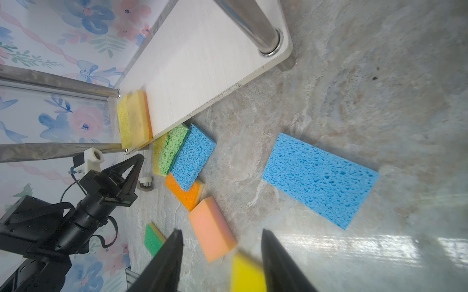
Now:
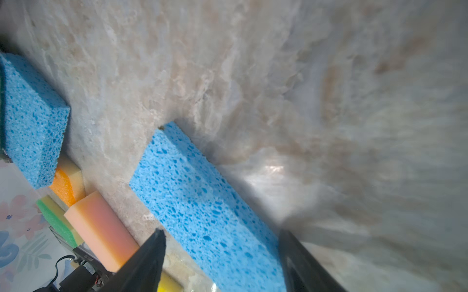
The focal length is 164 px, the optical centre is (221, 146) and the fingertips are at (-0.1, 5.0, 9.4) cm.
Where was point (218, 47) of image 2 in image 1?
[301, 106]
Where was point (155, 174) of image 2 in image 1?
[279, 157]
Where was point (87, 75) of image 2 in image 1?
[235, 126]
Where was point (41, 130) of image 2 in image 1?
[202, 153]
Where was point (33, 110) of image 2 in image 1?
[201, 145]
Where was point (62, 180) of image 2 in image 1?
[196, 186]
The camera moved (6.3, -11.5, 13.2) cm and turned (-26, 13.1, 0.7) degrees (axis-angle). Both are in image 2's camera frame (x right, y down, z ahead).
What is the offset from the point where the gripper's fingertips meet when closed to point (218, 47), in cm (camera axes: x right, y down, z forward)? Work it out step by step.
Match in image 1: (301, 106)
Lens distortion: small
With the camera's turn undone = (301, 106) rotated by (26, -13.1, -0.7) degrees = (270, 18)
Shift in x = 270 − 218 = 52 px
Pixels from centre = 270 − 221 = 49 px
Depth = (focal length × move right − pixels from centre × move ahead) ÷ shift = (164 × 6.3 − 49 × 13.2) ÷ 52 = (1033.2 − 646.8) ÷ 52 = 386.4 ÷ 52 = 7.4 cm
Right of the camera ≈ -0.1 cm
Down from the camera ≈ -4.2 cm
Offset = (right, down, depth) − fingertips = (-0.1, -4.2, 7.4) − (-0.1, 5.0, 9.4) = (0.0, -9.2, -2.0) cm
Would closing now pinch that exact spot? no
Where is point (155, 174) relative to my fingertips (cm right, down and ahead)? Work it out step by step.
Match in image 1: (279, 157)
Lens distortion: small
With the camera's turn undone = (279, 157) rotated by (26, -13.1, -0.7) degrees = (241, 80)
Shift in y = 80 − 174 = -94 px
Pixels from centre = 80 − 146 = -66 px
Depth = (focal length × move down − pixels from centre × move ahead) ÷ shift = (164 × (-11.5) − (-66) × 13.2) ÷ (-94) = (-1886 − (-871.2)) ÷ (-94) = -1014.8 ÷ (-94) = 10.8 cm
Right of the camera ≈ -4.4 cm
Down from the camera ≈ 1.7 cm
Offset = (right, down, depth) − fingertips = (-4.4, 1.7, 10.8) − (-0.1, 5.0, 9.4) = (-4.3, -3.3, 1.4) cm
Would closing now pinch that exact spot? no
